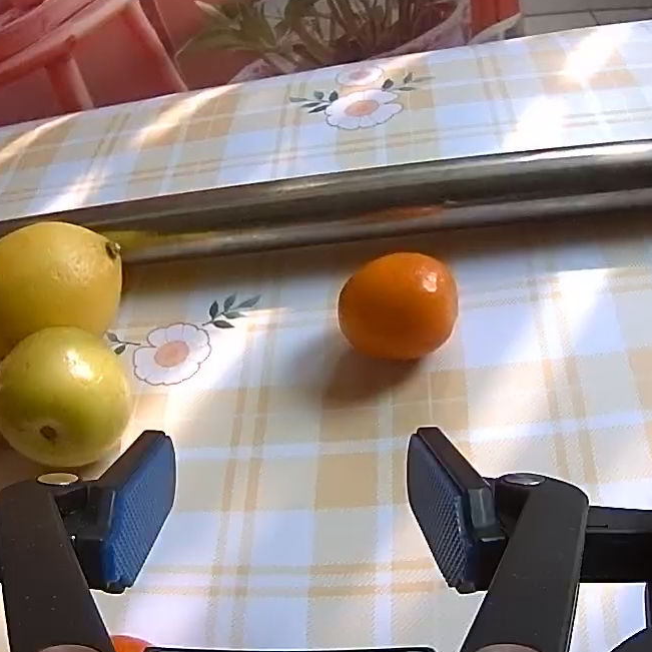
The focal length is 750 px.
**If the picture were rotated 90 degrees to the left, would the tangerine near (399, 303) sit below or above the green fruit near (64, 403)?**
Above.

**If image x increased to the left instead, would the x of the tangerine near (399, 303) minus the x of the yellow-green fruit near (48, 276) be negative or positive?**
Negative.

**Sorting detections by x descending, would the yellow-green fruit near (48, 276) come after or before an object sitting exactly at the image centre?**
After.

